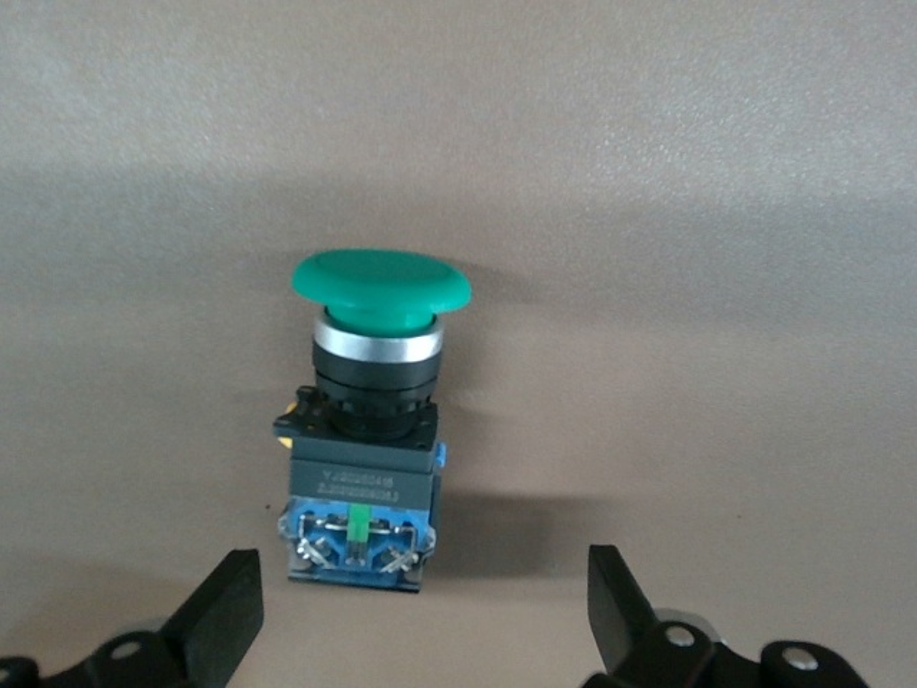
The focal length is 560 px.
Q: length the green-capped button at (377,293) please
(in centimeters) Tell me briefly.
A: The estimated length of the green-capped button at (377,293) is 3.7 cm.
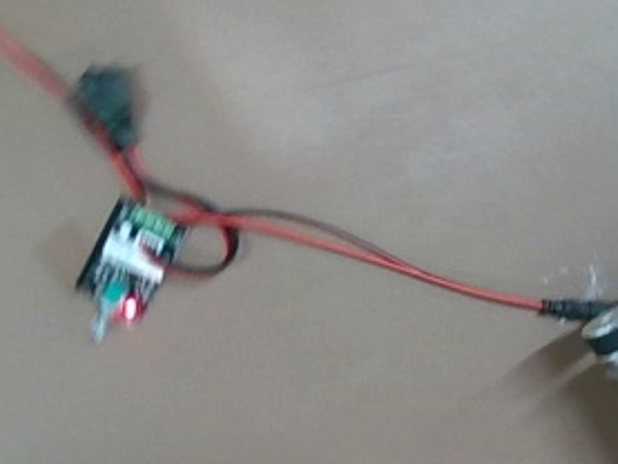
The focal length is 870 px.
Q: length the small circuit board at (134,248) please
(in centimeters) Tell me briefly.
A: The estimated length of the small circuit board at (134,248) is 6.6 cm.
